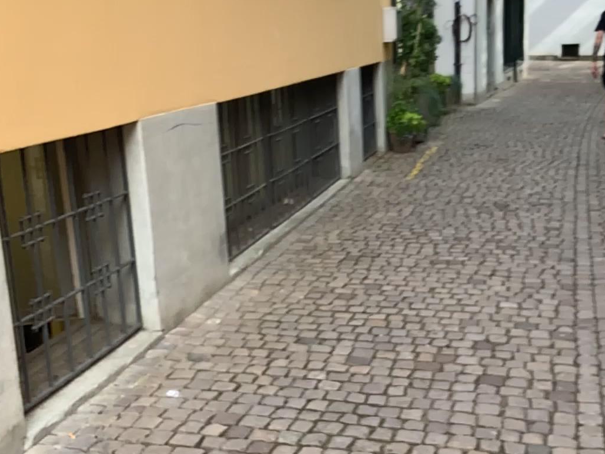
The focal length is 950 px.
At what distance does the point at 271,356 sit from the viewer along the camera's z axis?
4.20 m

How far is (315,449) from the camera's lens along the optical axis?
3290 millimetres

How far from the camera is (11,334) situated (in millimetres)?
3331

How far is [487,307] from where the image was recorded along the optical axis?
4804 millimetres

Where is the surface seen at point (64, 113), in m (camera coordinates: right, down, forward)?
(-0.90, -0.43, 3.68)

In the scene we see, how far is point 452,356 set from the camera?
414 cm

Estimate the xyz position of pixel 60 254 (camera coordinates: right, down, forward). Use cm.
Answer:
(-96, 11, 382)

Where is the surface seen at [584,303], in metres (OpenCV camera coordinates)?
(1.45, 0.39, 4.78)

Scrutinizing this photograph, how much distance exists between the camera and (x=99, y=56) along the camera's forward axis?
155 inches

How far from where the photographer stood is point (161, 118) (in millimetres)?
4550

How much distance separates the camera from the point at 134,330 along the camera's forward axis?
4.49 m

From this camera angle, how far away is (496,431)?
3383mm
